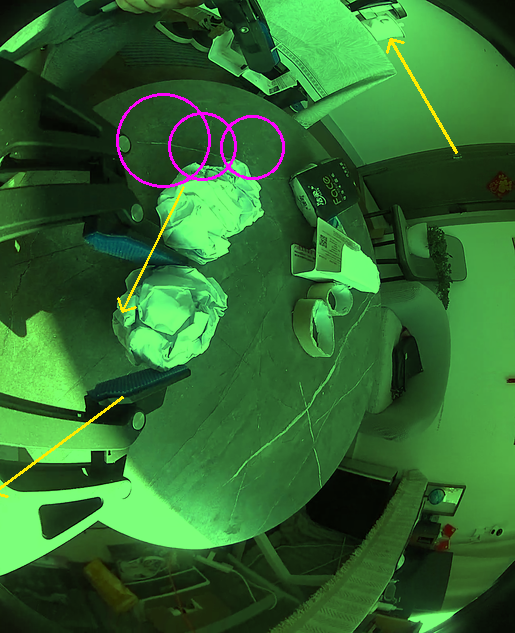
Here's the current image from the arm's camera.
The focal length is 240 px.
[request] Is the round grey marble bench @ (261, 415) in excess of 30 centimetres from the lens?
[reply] No.
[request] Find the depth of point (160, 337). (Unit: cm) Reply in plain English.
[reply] Estimated at 9.6 centimetres.
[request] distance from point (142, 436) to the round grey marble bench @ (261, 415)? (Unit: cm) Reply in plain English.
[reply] About 9.5 centimetres, straight-line.
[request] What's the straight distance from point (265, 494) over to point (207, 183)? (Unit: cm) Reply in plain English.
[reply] Best guess: 24.7 centimetres.
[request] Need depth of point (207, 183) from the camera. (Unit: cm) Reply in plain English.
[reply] Depth: 10.8 centimetres.
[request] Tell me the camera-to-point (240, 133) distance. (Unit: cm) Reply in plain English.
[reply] 17.1 centimetres, roughly.
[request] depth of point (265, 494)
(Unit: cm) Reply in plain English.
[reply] Depth: 18.2 centimetres.
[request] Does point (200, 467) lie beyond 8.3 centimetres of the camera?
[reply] Yes.
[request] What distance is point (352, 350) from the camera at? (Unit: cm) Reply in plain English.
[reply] Looks like 29.9 centimetres.
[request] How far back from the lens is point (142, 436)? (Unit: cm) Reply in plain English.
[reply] Somewhere near 11.5 centimetres.
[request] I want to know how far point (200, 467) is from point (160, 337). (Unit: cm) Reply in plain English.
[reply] They're about 10.3 centimetres apart.
